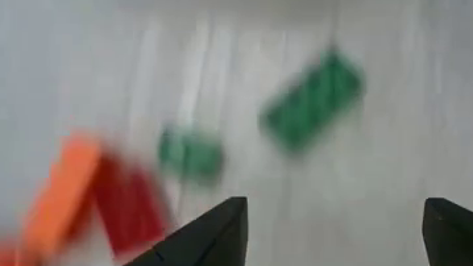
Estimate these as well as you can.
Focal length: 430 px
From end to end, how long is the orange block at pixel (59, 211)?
About 6.7 cm.
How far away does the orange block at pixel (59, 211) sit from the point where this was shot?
Its depth is about 22.8 cm.
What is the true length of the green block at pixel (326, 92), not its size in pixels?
Maybe 6.4 cm.
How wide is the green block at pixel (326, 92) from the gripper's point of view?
3.0 cm or so.
